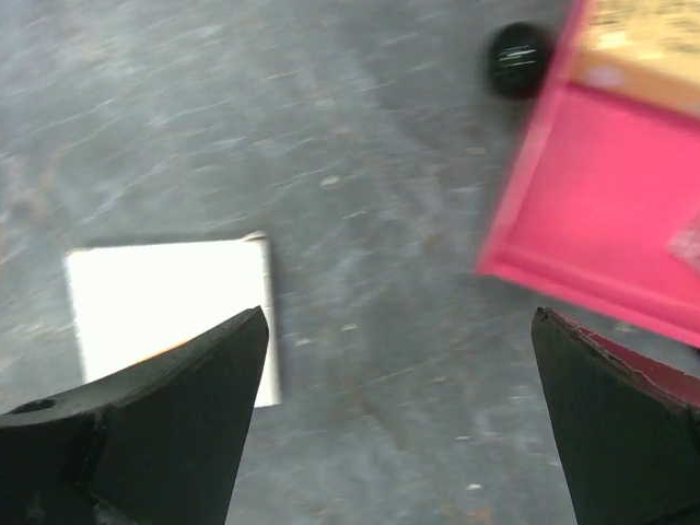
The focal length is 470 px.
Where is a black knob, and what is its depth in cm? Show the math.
Position in the image: (520, 51)
Edges: (488, 50), (546, 69)
Size in pixels = √((546 - 488)² + (69 - 50)²) = 61 px
Real size ≈ 2.4 cm
Distance from the camera = focal length · real size / size in pixels = 470 · 2.4 / 61 = 18.5 cm
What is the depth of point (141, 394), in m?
0.081
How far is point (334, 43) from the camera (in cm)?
21.3
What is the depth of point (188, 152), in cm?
20.8
